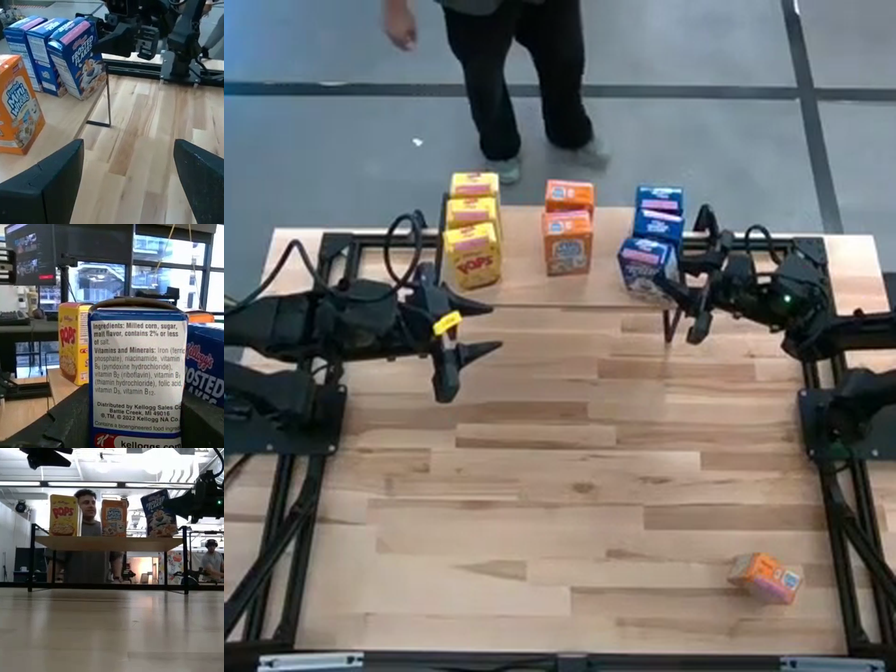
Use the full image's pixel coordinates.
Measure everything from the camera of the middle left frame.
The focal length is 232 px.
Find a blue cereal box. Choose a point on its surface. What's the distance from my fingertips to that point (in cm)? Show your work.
Where the fingertips would meet: pixel (131, 391), depth ≈ 10.9 cm
Blue cereal box: pixel (137, 392), depth ≈ 8.6 cm
Ahead = object depth - fingertip depth = 8.6 - 10.9 = -2.3 cm
Right of the fingertips ≈ 0.0 cm
Down from the fingertips ≈ -0.4 cm
Distance = sqrt(ahead^2 + right^2 + down^2) = sqrt((-2.3)^2 + 0.0^2 + (-0.4)^2) = 2.3 cm
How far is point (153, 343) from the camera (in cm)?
8.4
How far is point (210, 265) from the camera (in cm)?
406.4
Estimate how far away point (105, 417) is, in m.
0.089
